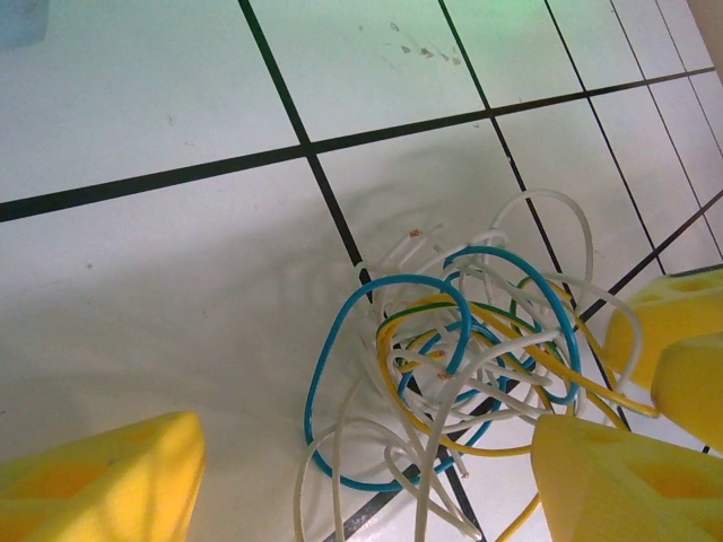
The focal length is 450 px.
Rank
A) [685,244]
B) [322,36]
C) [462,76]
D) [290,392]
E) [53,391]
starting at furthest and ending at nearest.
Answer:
[685,244]
[462,76]
[322,36]
[290,392]
[53,391]

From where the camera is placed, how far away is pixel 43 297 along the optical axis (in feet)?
0.297

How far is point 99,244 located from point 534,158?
0.183 m

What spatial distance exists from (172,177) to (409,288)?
0.074 meters

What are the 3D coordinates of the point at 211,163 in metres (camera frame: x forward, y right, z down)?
(0.118, -0.039, -0.029)

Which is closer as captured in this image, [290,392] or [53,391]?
[53,391]

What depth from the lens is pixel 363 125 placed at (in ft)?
0.496

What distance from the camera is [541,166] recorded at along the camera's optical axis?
20.9cm

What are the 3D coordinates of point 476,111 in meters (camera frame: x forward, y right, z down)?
(0.190, 0.050, -0.069)

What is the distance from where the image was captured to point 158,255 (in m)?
0.105

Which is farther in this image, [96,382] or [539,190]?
[539,190]

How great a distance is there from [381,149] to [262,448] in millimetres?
101

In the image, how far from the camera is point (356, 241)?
0.453 ft

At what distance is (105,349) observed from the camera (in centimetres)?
9.4

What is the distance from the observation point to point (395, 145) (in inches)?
6.21

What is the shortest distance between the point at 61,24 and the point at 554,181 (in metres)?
0.196

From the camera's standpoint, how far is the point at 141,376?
9.7cm

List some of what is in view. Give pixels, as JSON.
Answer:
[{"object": "cables", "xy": [452, 373]}]
